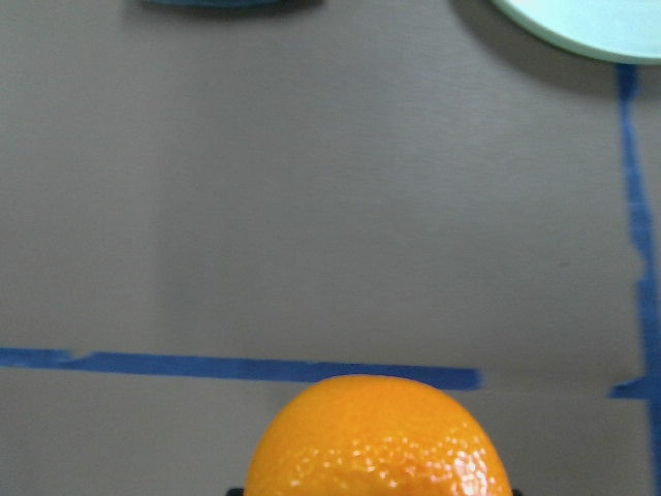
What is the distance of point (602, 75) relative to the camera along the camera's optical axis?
8.82 inches

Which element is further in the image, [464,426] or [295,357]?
[295,357]

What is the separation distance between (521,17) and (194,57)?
0.164 m

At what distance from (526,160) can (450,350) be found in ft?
0.311

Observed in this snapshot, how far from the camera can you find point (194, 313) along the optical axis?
23.1 cm

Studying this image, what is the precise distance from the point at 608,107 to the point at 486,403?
147mm

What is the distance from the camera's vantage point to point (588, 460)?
201 mm

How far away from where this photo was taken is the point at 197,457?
0.723 ft

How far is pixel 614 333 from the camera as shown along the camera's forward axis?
207 mm

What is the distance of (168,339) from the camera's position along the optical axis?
9.07 inches

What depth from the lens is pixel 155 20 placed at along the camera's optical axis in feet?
0.847

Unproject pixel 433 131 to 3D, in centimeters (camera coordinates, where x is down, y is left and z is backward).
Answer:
(-5.5, -4.9, -23.0)

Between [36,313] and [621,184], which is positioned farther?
[36,313]

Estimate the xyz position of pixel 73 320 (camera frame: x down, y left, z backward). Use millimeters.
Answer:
(37, 129, -238)

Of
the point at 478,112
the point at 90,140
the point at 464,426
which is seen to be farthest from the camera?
the point at 90,140

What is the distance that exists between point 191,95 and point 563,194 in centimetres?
19.0

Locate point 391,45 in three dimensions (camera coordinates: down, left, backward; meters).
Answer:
(-0.100, -0.030, -0.239)

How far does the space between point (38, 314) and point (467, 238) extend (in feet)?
0.705

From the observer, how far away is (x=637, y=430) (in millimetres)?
200

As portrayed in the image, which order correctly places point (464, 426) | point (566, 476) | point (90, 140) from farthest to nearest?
point (90, 140)
point (566, 476)
point (464, 426)

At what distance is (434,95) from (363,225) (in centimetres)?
7.3

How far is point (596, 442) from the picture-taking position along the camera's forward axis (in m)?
0.201
